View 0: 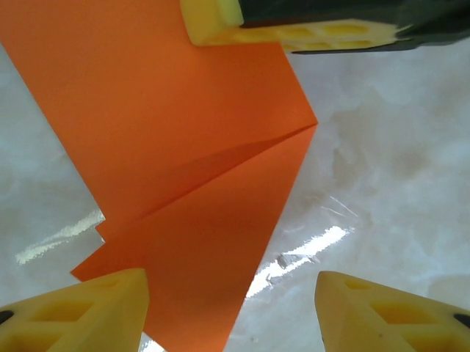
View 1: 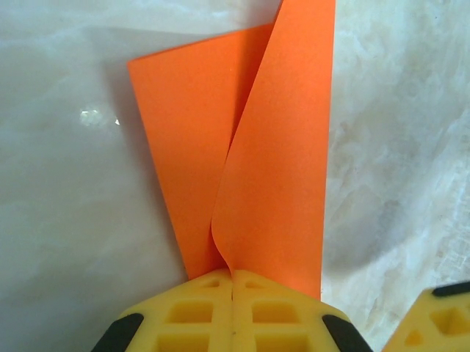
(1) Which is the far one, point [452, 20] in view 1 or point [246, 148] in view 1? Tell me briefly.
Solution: It would be point [452, 20] in view 1.
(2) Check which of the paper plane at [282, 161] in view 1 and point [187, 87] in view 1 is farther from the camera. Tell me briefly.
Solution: My answer is the paper plane at [282, 161] in view 1.
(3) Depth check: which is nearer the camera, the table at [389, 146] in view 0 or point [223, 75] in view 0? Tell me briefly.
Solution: Point [223, 75] in view 0 is in front.
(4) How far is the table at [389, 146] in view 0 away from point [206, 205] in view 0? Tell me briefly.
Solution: About 10.7 cm.
